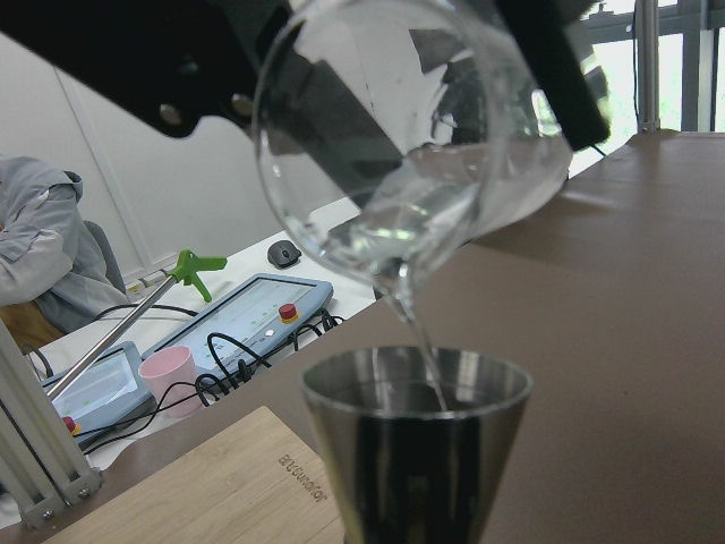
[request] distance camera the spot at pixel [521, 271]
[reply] 70.3 centimeters
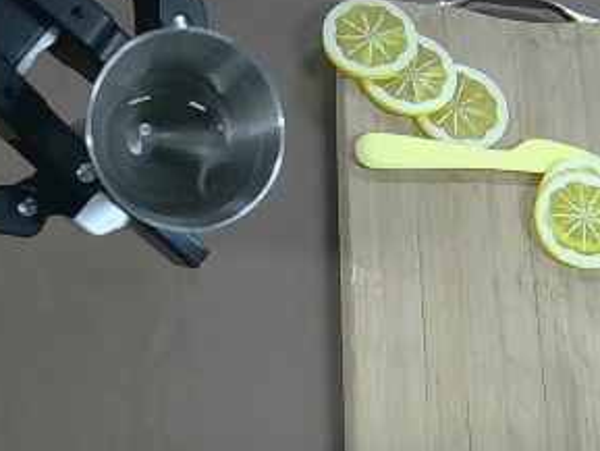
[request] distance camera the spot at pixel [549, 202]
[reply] 57.1 centimeters
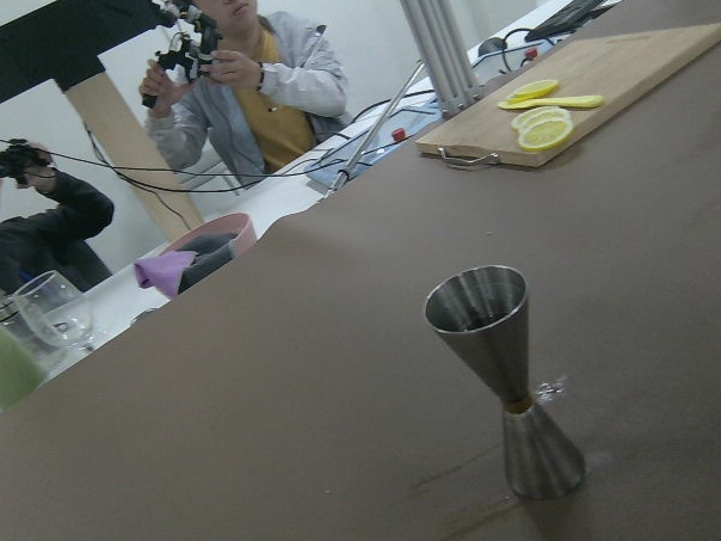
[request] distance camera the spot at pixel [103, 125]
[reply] 117.0 centimeters
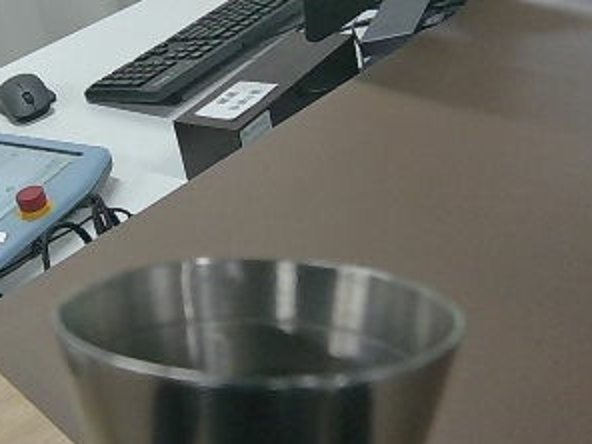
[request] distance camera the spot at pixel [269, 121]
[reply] 90.6 centimeters
